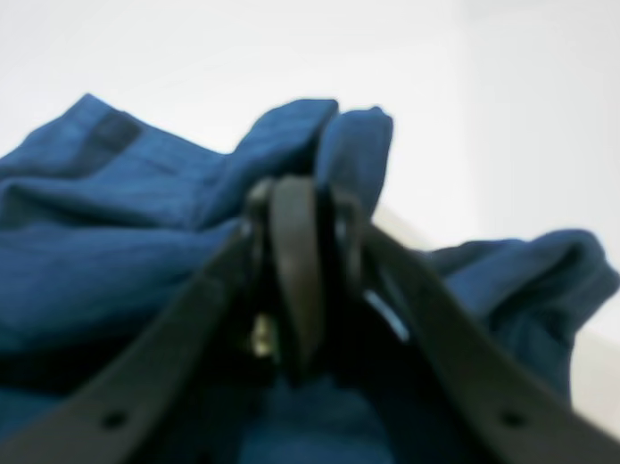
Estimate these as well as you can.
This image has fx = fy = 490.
> Find the distance between pixel (185,205) and the camera. Give it in mm.
Around 185 mm
> Check whether the distance from the camera to pixel (71,213) exceeds 300 mm. Write 1 for yes and 0 for no.
0
> Is pixel (5,155) in excess of 100 mm from the lens? Write 1 for yes and 0 for no.
1
> How far from the camera would you say pixel (422,434) is, in mm?
Around 71 mm
